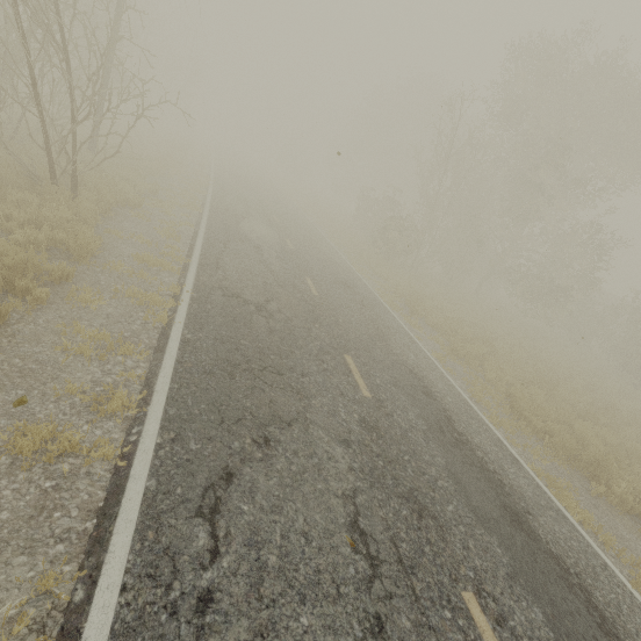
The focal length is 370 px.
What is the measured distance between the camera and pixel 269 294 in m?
9.97

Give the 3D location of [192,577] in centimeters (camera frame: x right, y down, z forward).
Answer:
(-110, 222, 332)

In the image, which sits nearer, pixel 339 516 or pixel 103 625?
pixel 103 625

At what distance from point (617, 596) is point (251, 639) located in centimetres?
552

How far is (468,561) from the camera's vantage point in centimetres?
463

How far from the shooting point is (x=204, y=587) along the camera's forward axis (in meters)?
3.29

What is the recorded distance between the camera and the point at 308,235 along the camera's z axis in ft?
67.8

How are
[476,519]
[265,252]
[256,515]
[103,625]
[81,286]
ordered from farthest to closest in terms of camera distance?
1. [265,252]
2. [81,286]
3. [476,519]
4. [256,515]
5. [103,625]

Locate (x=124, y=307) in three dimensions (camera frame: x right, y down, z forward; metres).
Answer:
(-3.60, -0.26, 7.01)

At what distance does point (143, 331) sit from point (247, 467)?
332 centimetres

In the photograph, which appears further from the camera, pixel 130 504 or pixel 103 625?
pixel 130 504

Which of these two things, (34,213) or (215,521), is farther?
(34,213)

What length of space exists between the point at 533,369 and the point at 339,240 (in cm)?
1482

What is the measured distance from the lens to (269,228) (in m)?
17.7

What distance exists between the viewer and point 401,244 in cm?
2431

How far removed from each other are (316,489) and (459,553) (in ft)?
6.47

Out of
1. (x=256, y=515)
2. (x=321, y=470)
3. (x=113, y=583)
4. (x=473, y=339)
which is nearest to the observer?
(x=113, y=583)

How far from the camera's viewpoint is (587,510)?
7061 millimetres

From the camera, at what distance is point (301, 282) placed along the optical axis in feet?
39.4

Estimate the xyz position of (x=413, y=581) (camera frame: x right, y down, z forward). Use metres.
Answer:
(1.02, 2.82, 4.07)

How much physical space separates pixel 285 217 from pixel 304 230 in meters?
1.80

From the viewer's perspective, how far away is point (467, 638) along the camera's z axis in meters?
3.75
